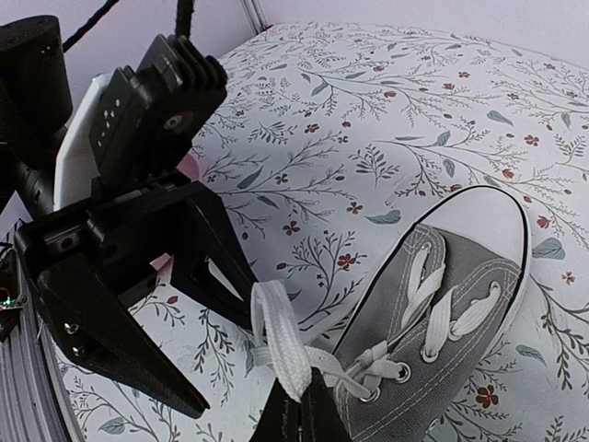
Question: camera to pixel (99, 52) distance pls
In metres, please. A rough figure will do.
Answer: 0.49 m

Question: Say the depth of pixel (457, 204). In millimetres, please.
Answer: 191 mm

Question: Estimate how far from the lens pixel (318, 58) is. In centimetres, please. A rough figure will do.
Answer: 46 cm

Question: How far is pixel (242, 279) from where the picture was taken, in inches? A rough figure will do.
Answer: 6 in

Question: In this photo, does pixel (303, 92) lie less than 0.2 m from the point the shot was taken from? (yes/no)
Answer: no

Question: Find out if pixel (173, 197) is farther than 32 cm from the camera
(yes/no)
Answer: no

